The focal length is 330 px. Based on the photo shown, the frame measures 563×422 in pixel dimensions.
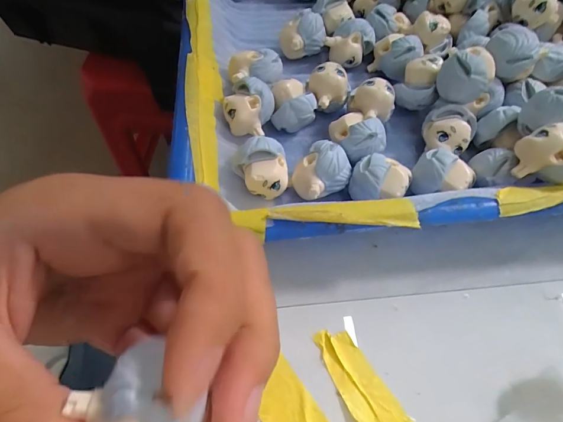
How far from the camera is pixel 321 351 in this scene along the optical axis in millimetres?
133

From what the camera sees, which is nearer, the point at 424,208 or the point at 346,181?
the point at 424,208

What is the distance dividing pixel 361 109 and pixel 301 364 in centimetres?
12.0

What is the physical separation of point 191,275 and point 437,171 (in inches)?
4.65

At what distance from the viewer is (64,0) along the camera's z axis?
0.514 m

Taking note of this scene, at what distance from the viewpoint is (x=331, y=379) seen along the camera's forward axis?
0.420 ft

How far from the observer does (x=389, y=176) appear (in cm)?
14.3

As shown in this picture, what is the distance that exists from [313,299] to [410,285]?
0.043m

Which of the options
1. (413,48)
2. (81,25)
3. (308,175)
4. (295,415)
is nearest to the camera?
(295,415)

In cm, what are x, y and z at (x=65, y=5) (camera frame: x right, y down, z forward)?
(-33.6, -32.1, 51.8)

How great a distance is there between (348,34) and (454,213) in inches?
4.68

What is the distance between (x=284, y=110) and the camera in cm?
16.2

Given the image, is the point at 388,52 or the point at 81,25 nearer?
the point at 388,52

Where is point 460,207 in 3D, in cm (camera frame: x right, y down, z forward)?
(7.1, -0.2, 13.1)

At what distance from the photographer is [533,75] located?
173mm

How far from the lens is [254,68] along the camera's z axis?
0.166 meters

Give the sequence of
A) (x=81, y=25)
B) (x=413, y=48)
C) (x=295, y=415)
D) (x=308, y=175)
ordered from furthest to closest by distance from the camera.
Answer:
(x=81, y=25)
(x=413, y=48)
(x=308, y=175)
(x=295, y=415)

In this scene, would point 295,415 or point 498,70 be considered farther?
point 498,70

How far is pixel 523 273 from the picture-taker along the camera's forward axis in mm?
151

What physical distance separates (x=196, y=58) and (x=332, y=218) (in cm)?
10.9

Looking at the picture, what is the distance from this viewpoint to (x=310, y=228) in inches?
4.96

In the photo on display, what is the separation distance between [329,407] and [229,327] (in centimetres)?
7.9

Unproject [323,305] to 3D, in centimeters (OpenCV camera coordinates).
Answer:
(1.8, 4.0, 14.2)
